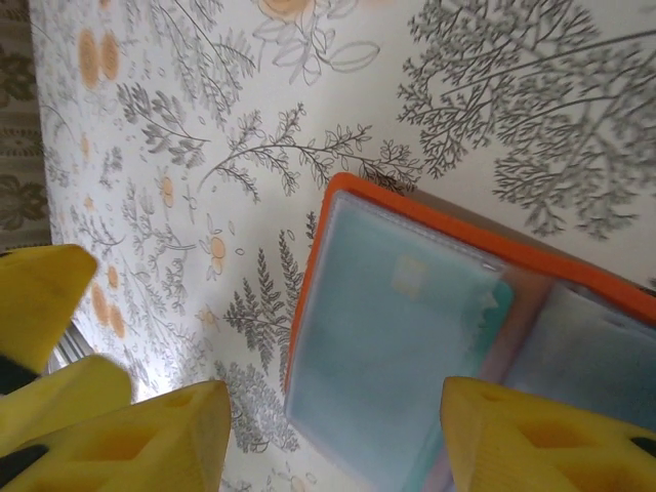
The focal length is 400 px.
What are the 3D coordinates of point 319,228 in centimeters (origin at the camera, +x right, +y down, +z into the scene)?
(-0.4, -0.6, 13.2)

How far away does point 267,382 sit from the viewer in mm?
194

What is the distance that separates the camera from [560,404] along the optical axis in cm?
7.4

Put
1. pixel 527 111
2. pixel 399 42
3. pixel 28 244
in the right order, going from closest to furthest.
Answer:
pixel 527 111 < pixel 399 42 < pixel 28 244

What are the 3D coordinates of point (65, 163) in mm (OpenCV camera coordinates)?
(-242, -75, 361)

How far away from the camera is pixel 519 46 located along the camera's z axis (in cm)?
9.6

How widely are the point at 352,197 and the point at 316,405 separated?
0.077m

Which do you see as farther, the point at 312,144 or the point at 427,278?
the point at 312,144

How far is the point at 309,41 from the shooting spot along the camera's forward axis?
0.141m

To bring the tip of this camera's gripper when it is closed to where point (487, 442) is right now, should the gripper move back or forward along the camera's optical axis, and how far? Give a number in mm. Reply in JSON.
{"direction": "back", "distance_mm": 25}

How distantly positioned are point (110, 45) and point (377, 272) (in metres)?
0.249

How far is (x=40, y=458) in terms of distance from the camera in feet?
0.198

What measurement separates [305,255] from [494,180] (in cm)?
7.9

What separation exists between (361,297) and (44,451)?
0.269 feet

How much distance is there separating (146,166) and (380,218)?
0.625ft

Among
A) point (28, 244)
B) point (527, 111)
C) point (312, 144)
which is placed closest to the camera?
point (527, 111)

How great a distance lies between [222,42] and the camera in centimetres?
17.5

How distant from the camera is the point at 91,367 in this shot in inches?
3.94

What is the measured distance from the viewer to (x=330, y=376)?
0.448ft

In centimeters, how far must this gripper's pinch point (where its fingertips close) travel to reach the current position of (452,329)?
3.6

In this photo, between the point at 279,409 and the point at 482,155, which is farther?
the point at 279,409

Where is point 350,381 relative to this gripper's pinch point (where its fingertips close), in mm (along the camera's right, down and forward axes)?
(5, 9, 38)

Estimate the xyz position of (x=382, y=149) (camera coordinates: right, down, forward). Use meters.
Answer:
(0.016, -0.031, 0.127)

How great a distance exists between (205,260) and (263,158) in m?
0.076

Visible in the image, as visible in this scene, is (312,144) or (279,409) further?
(279,409)

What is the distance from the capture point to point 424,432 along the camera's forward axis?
11.7 cm

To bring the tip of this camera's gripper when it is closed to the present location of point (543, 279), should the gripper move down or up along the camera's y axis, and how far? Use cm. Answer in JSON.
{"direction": "up", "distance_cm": 2.8}
